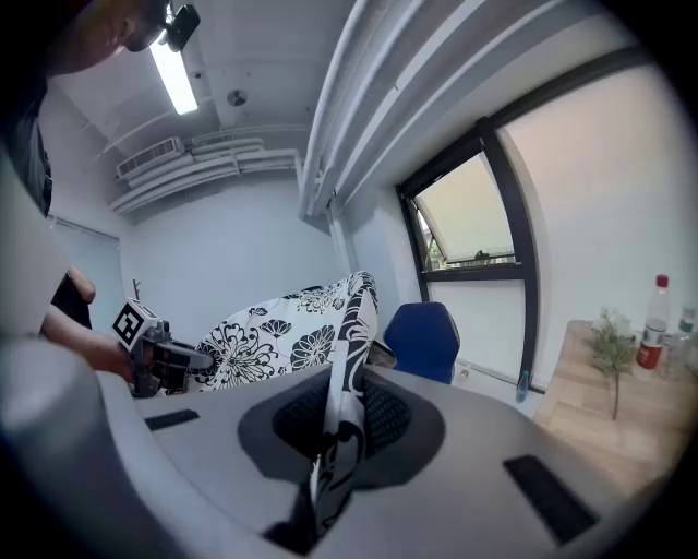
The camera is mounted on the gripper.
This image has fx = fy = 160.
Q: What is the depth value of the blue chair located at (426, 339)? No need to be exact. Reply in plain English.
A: Depth: 0.8 meters.
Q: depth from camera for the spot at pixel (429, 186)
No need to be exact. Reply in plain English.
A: Close to 1.1 meters.
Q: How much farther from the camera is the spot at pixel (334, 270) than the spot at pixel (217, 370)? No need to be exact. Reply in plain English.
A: About 2.0 meters further away.
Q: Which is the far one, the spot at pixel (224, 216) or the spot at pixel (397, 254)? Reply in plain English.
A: My answer is the spot at pixel (224, 216).
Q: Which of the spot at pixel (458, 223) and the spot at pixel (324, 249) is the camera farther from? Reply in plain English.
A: the spot at pixel (324, 249)
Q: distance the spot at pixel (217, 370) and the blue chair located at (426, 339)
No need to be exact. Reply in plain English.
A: 0.9 meters or so.
